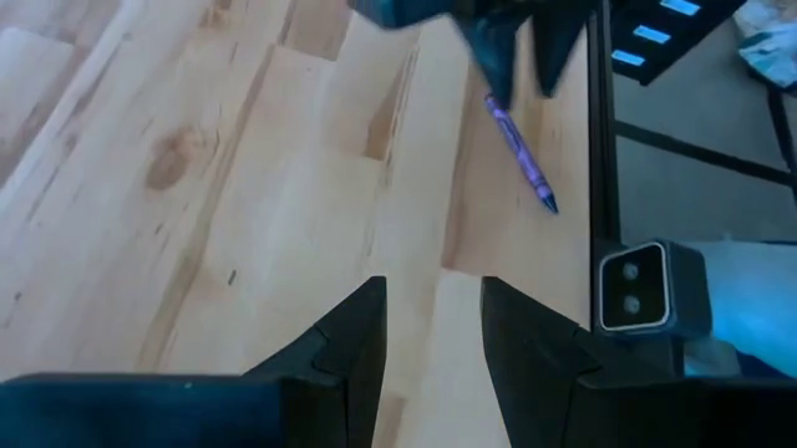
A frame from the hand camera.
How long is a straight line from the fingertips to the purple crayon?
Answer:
Close to 0.176 metres.
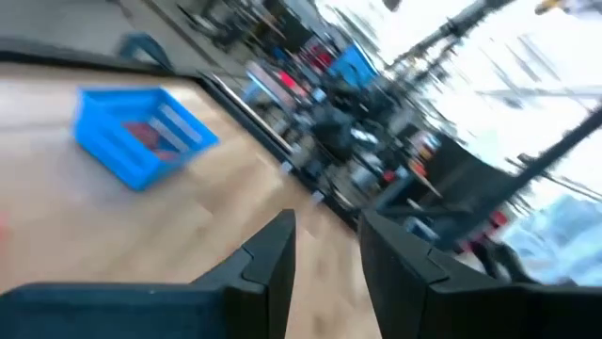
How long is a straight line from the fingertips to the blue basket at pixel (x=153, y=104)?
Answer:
Close to 0.408 metres.
